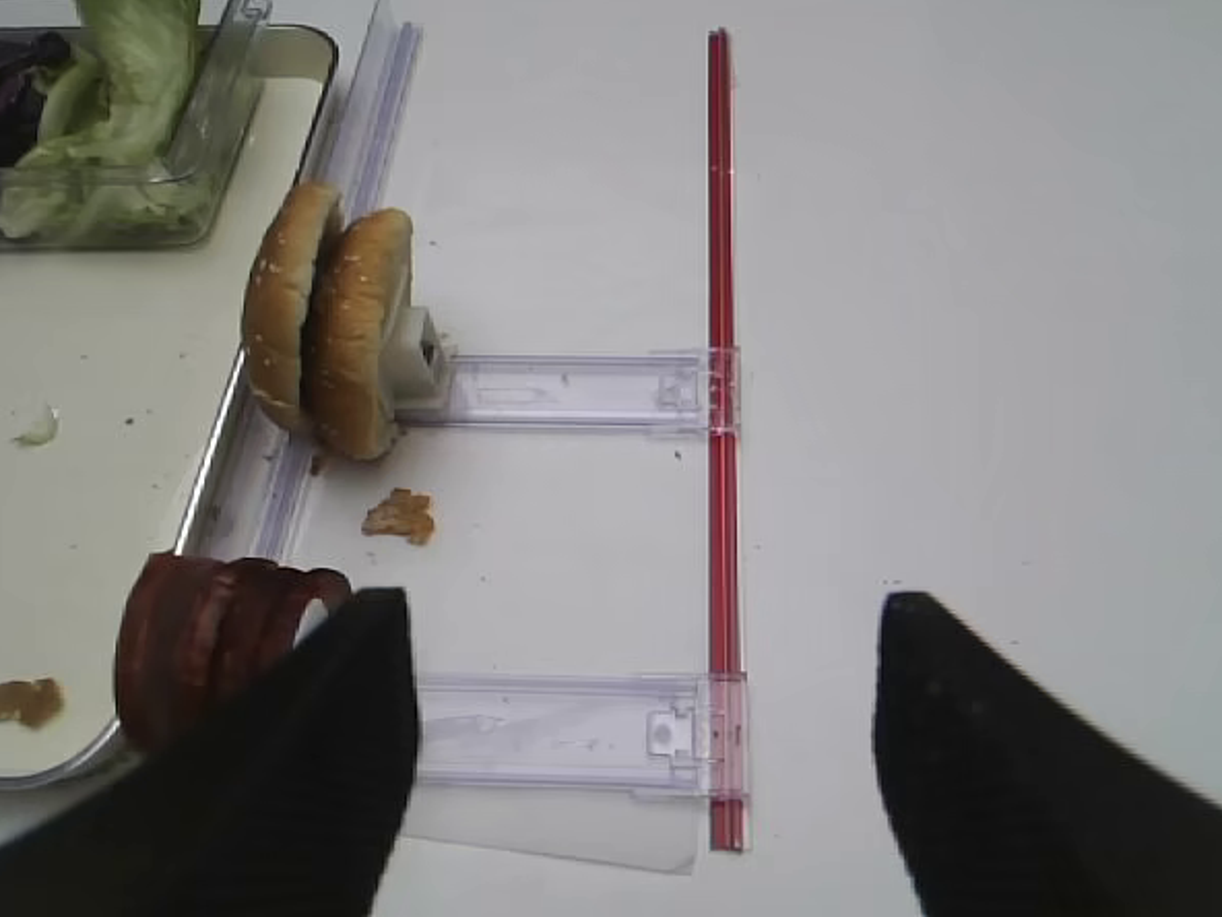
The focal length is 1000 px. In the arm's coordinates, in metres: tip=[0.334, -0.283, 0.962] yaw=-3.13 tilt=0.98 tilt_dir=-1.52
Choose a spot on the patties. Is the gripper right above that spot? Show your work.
Patties: at (211, 639)
Going straight down, the gripper lands at: (683, 912)
Offset right in the picture ≈ -0.119 m
Offset up in the picture ≈ 0.056 m
Picture right, in the arm's axes = (cos(yaw), sin(yaw)) = (cos(-3.13), sin(-3.13)) = (-1.000, -0.012)
Picture up, in the arm's axes = (-sin(yaw), cos(yaw)) = (0.012, -1.000)
Move = offset right × picture right + offset up × picture up = -0.119 × (-1.000, -0.012) + 0.056 × (0.012, -1.000) = (0.120, -0.055) m
Goal = tip + move = (0.334, -0.283) + (0.120, -0.055) = (0.454, -0.338) m
Distance to move = √(0.120² + (-0.055)²) = 0.132 m
Lined up (within 0.02 m)? 0.132 ≥ 0.02, so no
